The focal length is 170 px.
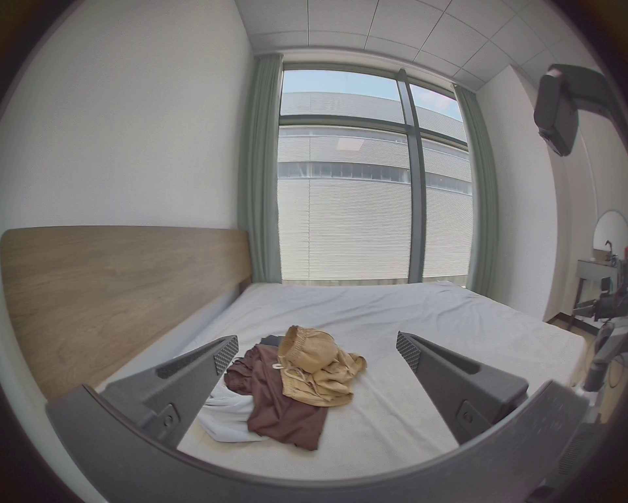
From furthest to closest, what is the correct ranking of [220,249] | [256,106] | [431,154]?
[431,154] > [256,106] > [220,249]

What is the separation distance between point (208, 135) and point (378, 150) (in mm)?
1546

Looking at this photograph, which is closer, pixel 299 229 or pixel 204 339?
pixel 204 339

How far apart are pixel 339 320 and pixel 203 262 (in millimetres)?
765

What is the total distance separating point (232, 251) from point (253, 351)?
0.801m

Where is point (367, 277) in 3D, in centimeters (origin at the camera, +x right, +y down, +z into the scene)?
(54.2, 25.8, 164.7)

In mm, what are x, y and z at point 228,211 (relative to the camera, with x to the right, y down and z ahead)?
(-657, -309, 1206)

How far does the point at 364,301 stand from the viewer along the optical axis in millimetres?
1116

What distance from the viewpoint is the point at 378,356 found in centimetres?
56.6

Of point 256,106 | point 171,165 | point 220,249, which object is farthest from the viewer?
point 256,106

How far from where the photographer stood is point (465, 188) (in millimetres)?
1492

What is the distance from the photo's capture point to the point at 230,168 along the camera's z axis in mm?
1184

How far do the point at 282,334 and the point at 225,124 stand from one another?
1.430 meters

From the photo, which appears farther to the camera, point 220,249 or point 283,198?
point 283,198

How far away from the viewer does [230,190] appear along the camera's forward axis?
122.1 cm

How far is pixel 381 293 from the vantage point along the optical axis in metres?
1.253

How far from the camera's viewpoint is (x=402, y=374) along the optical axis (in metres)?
0.456

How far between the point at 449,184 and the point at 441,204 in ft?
0.939

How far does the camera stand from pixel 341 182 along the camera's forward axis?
61.37 inches

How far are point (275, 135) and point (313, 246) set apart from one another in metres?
1.072

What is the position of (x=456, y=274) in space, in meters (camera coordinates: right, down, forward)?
(1.615, 0.262, 1.559)

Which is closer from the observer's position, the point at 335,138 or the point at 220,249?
the point at 220,249

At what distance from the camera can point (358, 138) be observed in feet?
5.006
